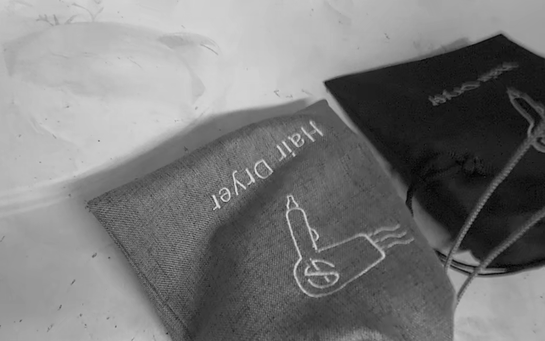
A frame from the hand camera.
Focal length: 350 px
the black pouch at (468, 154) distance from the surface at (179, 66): 236 millimeters
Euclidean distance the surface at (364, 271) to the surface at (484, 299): 193 millimeters
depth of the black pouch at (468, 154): 298 millimeters
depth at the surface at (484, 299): 331 millimeters
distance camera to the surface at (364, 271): 198 millimeters
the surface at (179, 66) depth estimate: 317 millimeters
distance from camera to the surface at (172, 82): 307 millimeters
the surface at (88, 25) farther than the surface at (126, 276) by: 79 millimeters
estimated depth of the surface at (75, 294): 204 millimeters
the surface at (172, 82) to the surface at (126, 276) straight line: 163 millimeters
